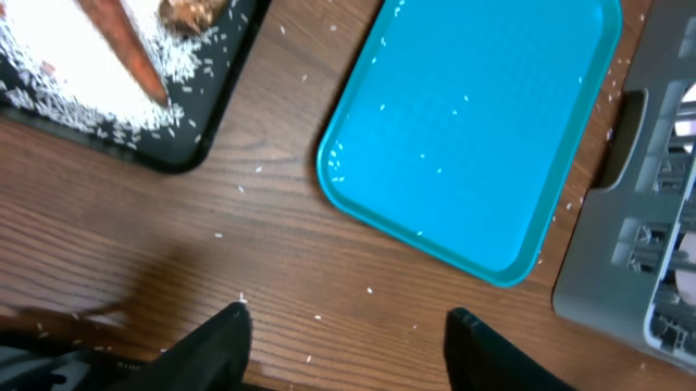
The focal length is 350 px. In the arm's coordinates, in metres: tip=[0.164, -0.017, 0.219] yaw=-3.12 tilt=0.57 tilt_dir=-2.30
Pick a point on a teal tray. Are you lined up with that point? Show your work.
Teal tray: pixel (450, 142)
Going straight down, the gripper lands at: (242, 221)
Offset right in the picture: about 0.218 m
Offset up in the picture: about 0.077 m
Picture right, in the arm's axes = (cos(yaw), sin(yaw)) = (cos(-3.12), sin(-3.12)) = (-1.000, -0.022)
Picture up, in the arm's axes = (-sin(yaw), cos(yaw)) = (0.022, -1.000)
Move = offset right * picture right + offset up * picture up = 0.218 * (-1.000, -0.022) + 0.077 * (0.022, -1.000) = (-0.216, -0.082) m
New position = tip + move = (0.164, -0.017) + (-0.216, -0.082) = (-0.052, -0.099) m
Length of the move = sqrt((-0.216)^2 + (-0.082)^2) = 0.231 m
Lined up (within 0.02 m)? 0.231 >= 0.02, so no
